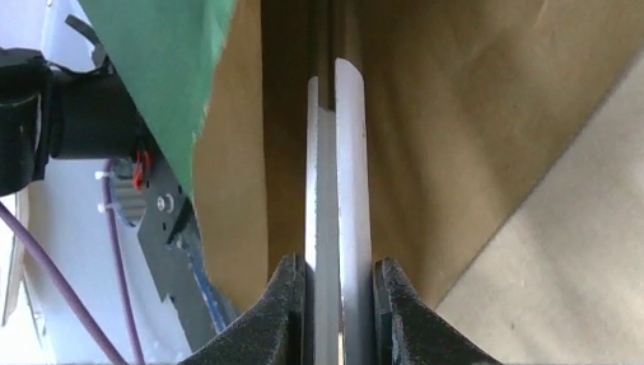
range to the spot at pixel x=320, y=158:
142 millimeters
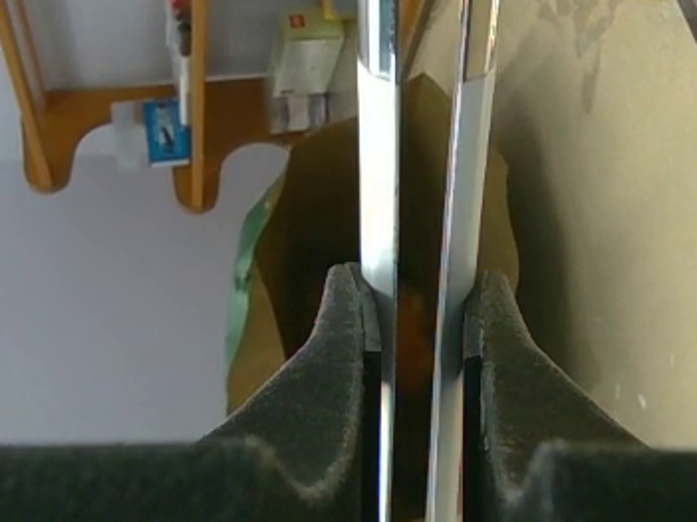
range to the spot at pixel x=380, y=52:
111 millimeters
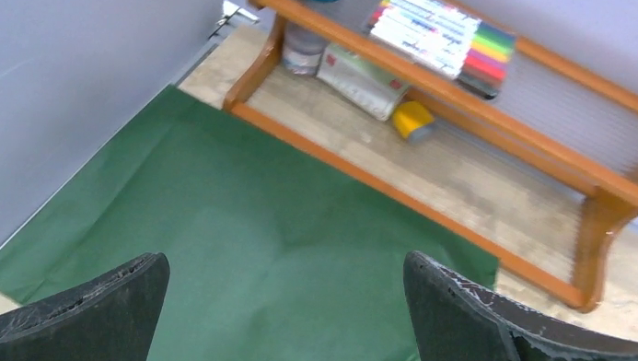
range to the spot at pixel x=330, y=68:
515 millimeters
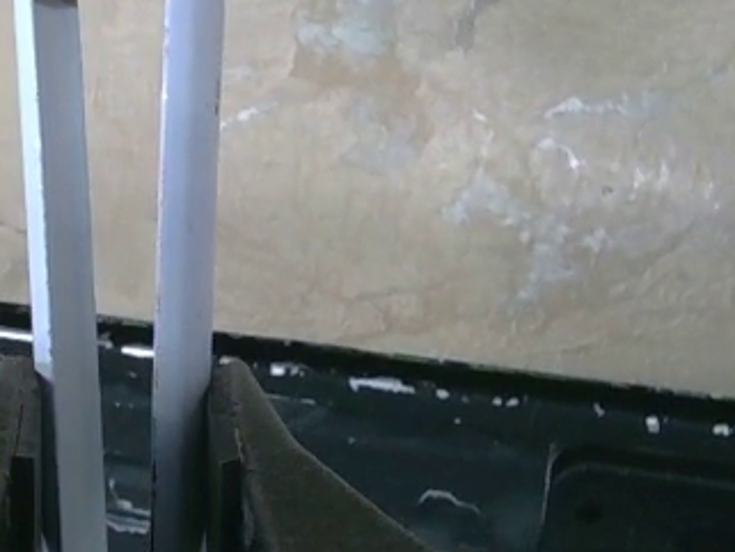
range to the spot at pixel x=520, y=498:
280 millimeters
